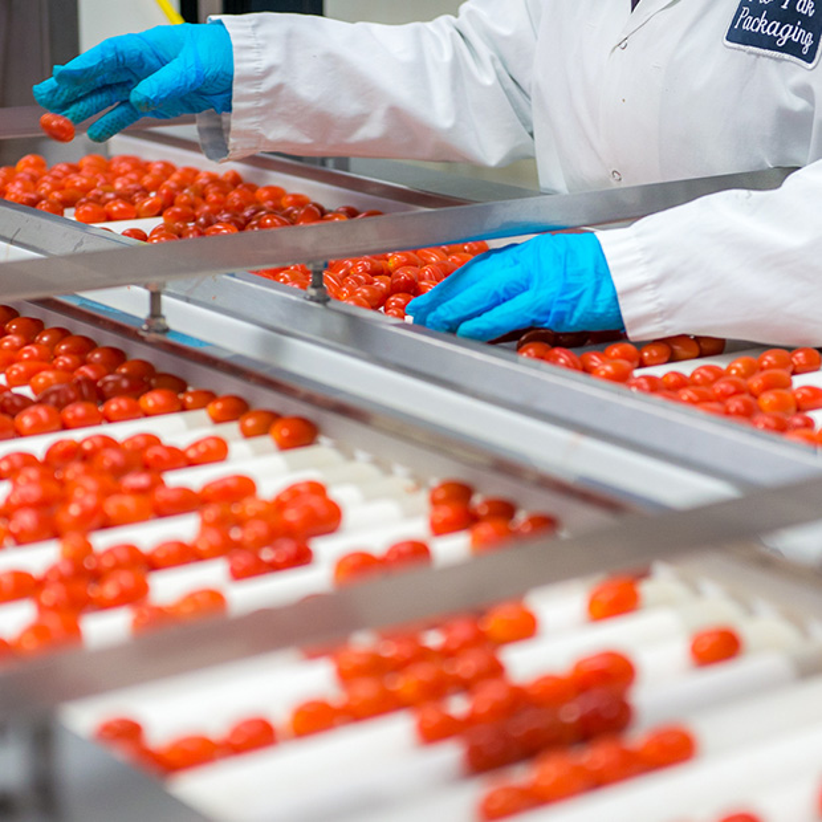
Input: The red tomato seen at 666,747 — how wide is it in reality? Report lengths in centimetres. A rough figure will do.
Output: 2 cm
Input: Check the length of the tomato seen at 187,753. Report lengths in centimetres. A rough figure will do.
Output: 3 cm
Input: When you look at this photo, can you tell me which of the two, the red tomato seen at 666,747 or the blue glove seen at 525,289, is positioned farther away from the camera that took it?
Output: the blue glove
Input: Okay, and how long is the red tomato seen at 666,747? Report lengths in centimetres. A rough figure will do.
Output: 3 cm
Input: Distance between the red tomato seen at 666,747 and the tomato seen at 187,753 please
Report lengths in centimetres. A rough figure will do.
Output: 25 cm
